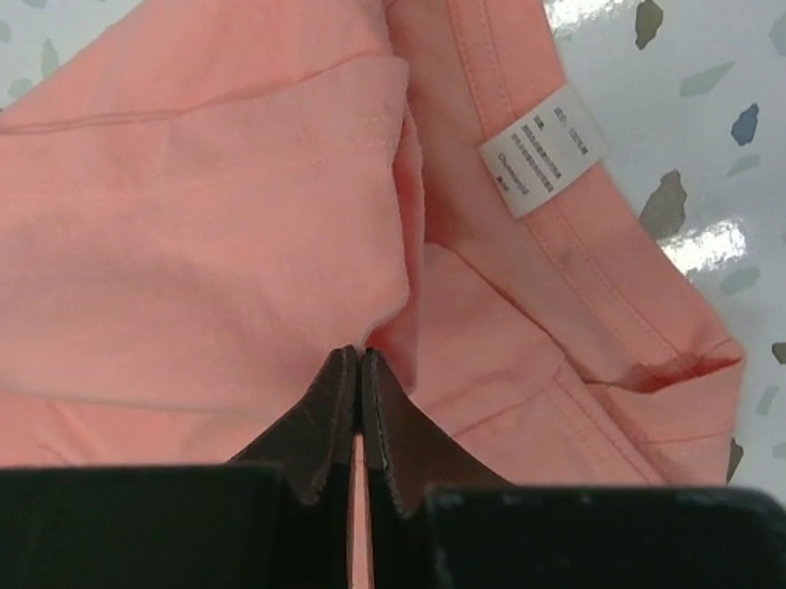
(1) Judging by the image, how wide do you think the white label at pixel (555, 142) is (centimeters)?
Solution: 3.4 cm
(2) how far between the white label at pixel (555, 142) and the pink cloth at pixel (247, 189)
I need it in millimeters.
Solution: 99 mm
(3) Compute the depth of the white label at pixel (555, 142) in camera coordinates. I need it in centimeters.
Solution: 18.9 cm
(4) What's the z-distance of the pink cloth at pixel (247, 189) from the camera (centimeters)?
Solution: 19.9 cm
